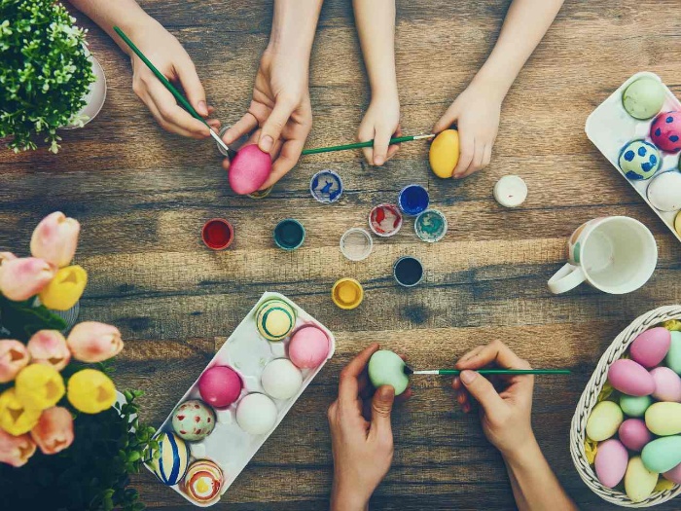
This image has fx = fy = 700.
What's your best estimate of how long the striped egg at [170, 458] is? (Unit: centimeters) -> 5.5cm.
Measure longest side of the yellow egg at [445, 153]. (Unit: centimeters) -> 5.4cm.
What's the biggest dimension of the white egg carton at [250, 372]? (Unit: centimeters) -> 24.9cm.
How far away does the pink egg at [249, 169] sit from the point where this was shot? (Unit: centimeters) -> 74.6cm.
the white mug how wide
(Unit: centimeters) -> 8.9cm.
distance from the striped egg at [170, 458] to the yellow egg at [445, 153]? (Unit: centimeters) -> 44.5cm.
